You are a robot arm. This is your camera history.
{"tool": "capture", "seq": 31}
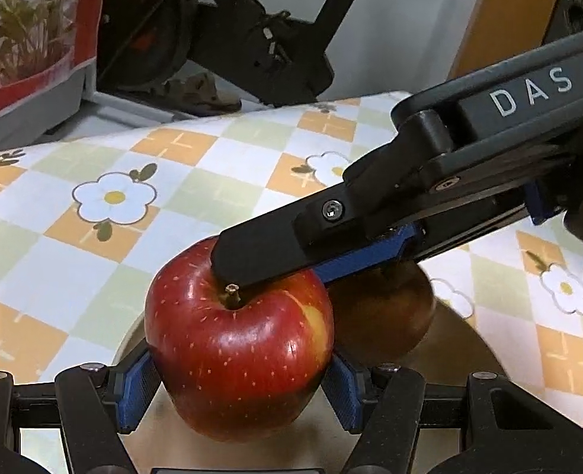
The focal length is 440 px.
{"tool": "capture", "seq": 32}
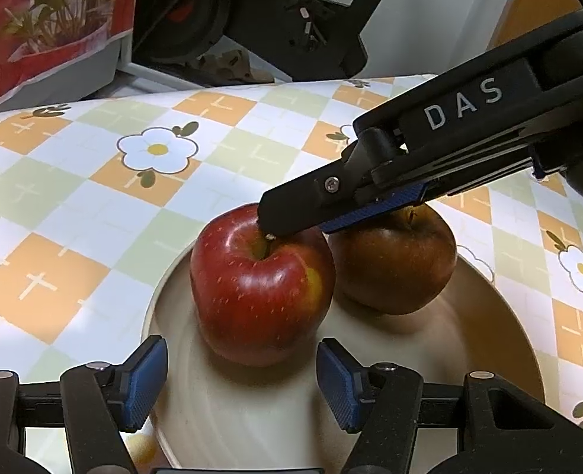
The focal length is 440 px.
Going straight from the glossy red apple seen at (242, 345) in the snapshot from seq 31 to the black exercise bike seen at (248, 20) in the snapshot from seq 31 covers 41 inches.
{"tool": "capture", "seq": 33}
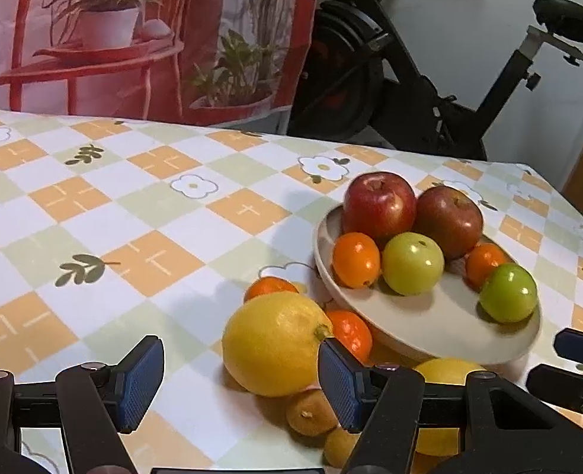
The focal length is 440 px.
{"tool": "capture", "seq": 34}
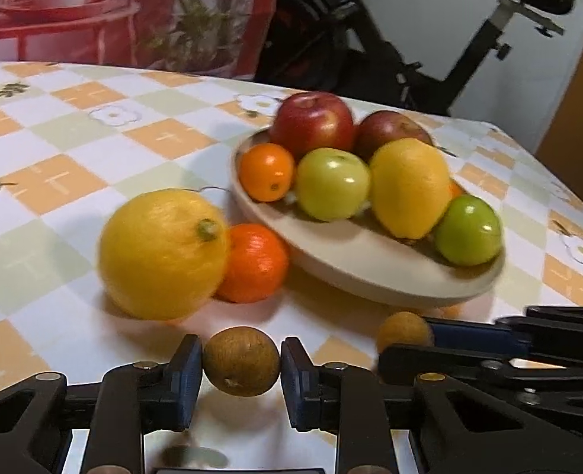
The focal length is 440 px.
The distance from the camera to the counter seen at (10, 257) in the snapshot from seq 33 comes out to 10 inches.
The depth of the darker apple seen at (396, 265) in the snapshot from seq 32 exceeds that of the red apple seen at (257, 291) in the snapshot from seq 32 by 2 inches.
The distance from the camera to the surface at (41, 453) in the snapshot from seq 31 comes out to 5 inches.
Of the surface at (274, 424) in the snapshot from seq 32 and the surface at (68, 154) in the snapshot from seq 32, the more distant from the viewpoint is the surface at (68, 154) in the snapshot from seq 32.
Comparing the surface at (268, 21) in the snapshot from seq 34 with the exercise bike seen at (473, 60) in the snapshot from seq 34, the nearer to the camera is the exercise bike seen at (473, 60) in the snapshot from seq 34.
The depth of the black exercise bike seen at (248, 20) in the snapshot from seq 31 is 39 inches.
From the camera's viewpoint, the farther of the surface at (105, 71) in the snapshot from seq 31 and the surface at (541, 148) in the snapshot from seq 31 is the surface at (105, 71) in the snapshot from seq 31.
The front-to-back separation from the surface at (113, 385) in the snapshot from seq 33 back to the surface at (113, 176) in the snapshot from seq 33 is 11 inches.
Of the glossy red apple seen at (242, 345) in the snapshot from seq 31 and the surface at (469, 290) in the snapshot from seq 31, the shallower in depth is the glossy red apple seen at (242, 345) in the snapshot from seq 31.
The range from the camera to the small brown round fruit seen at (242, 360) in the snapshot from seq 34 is 5 inches.
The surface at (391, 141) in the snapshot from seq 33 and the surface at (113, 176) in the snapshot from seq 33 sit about 51 inches from each other.
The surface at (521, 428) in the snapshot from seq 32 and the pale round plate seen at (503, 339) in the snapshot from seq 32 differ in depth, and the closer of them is the surface at (521, 428) in the snapshot from seq 32.
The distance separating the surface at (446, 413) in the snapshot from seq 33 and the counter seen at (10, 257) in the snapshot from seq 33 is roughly 11 inches.
